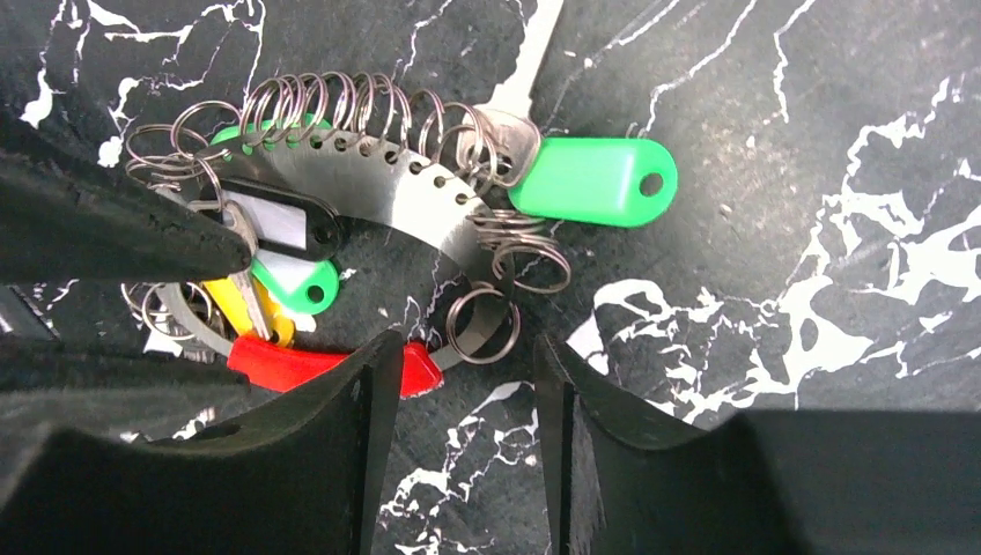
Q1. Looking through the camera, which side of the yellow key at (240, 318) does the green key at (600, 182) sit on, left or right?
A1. right

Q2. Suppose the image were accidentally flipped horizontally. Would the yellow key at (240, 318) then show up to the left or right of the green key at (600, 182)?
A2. right

